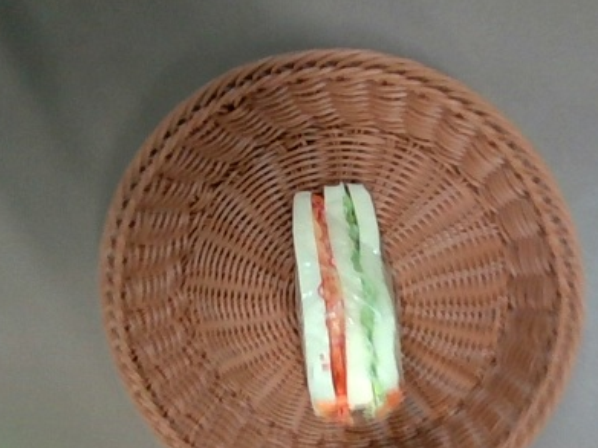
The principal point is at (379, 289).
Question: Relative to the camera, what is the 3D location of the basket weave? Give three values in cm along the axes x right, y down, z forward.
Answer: (6.3, -3.4, 37.8)

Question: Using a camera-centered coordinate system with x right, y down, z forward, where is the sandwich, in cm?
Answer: (-1.5, 1.9, 30.6)

